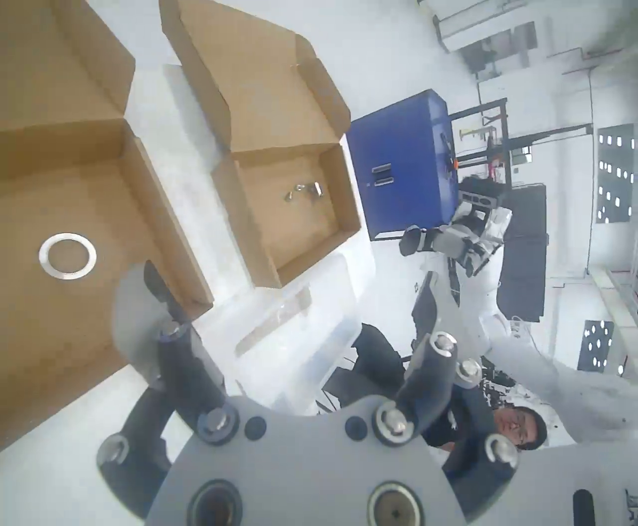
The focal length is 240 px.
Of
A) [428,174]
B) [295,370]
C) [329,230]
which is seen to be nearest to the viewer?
[295,370]

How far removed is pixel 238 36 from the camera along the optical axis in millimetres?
390

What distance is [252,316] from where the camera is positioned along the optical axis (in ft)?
1.46

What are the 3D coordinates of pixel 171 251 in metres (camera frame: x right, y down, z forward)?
(-0.179, -0.013, 0.308)

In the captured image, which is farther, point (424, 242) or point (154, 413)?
point (424, 242)

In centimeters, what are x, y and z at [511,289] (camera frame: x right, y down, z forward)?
(345.3, 47.1, 389.7)

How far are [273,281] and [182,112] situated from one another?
297mm

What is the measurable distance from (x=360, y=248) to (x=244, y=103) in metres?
0.53

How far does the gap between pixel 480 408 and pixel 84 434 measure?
1.281ft

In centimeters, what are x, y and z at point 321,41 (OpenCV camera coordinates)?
(10.7, -173.8, 179.5)

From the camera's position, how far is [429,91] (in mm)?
1072

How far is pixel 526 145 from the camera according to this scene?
254.5 centimetres

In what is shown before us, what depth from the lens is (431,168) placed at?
1147mm

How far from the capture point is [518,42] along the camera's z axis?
14.042 ft

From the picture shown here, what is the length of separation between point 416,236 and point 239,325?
369 millimetres

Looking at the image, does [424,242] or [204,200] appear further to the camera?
[424,242]

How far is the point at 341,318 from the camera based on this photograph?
0.67 metres

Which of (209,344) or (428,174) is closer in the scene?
(209,344)

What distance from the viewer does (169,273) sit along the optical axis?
0.33 m

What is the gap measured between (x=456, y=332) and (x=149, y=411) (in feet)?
0.38

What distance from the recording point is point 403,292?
3127mm

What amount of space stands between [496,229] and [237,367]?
0.54 metres

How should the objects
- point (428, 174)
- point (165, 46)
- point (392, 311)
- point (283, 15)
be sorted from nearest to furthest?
point (165, 46) → point (428, 174) → point (283, 15) → point (392, 311)
